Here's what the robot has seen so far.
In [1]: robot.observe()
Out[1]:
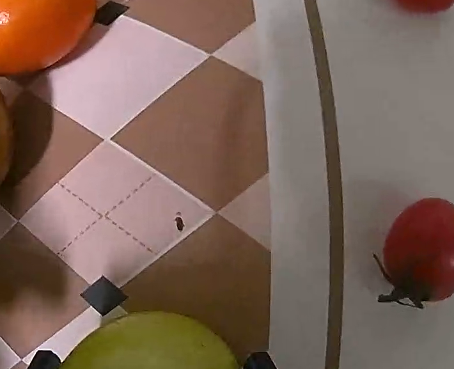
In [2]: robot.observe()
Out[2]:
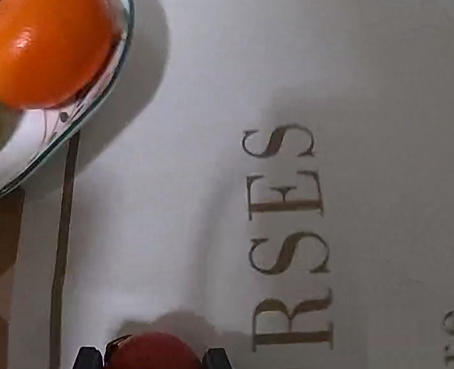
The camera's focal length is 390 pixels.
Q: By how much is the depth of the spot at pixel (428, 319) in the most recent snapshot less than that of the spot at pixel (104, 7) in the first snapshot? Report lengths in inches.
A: 1.6 in
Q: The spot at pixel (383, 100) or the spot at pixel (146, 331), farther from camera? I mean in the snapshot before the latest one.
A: the spot at pixel (383, 100)
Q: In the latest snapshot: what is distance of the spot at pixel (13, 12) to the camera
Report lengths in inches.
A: 5.0 in
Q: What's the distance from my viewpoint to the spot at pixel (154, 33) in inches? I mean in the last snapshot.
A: 7.5 in
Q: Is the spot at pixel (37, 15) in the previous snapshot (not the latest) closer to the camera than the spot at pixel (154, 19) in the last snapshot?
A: yes
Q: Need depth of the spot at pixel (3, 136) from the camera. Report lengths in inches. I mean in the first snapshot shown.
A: 5.2 in
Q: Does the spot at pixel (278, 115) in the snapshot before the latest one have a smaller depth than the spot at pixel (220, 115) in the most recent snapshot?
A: yes
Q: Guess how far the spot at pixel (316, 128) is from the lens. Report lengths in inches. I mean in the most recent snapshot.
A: 6.2 in
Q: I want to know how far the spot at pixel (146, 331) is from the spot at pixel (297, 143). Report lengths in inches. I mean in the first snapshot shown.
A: 3.3 in
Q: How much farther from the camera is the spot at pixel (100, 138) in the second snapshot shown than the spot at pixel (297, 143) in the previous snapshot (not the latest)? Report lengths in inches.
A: 1.0 in
